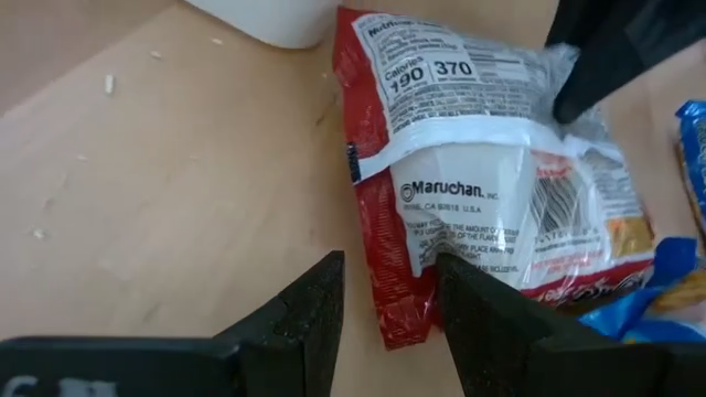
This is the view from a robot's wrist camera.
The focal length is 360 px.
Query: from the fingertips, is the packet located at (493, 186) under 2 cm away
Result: no
